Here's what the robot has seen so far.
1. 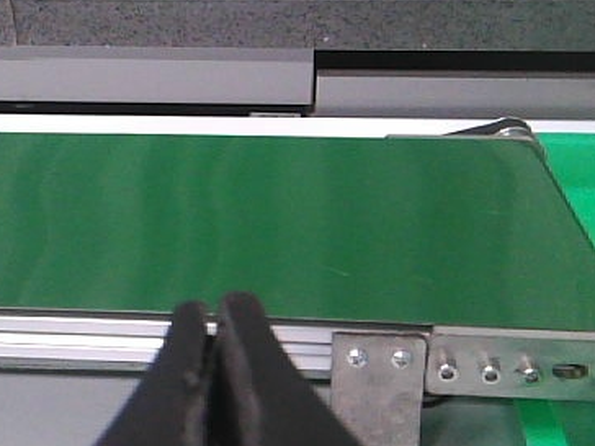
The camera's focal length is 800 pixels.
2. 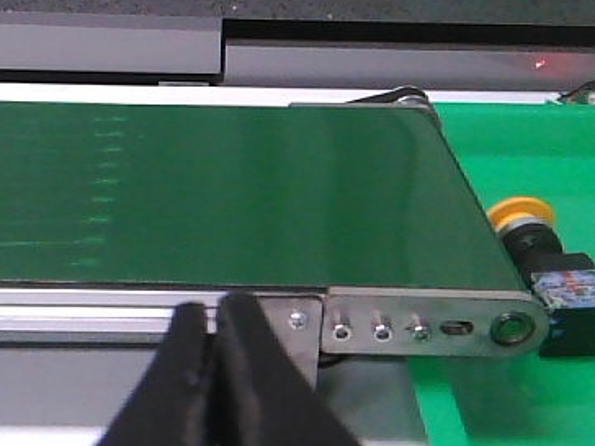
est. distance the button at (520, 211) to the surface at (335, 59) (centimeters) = 23.9
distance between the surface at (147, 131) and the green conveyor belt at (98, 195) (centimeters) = 6.2
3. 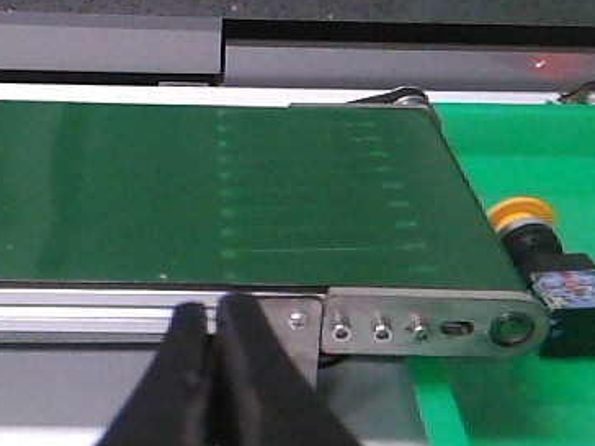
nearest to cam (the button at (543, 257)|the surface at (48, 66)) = button at (543, 257)
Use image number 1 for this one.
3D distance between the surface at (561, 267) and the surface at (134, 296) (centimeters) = 16.9
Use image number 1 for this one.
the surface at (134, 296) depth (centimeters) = 31.3
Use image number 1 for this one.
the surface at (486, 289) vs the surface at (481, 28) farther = surface at (481, 28)
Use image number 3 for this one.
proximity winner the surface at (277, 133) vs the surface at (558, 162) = surface at (277, 133)
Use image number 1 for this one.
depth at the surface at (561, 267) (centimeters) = 33.9
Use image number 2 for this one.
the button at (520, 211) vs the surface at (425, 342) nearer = surface at (425, 342)
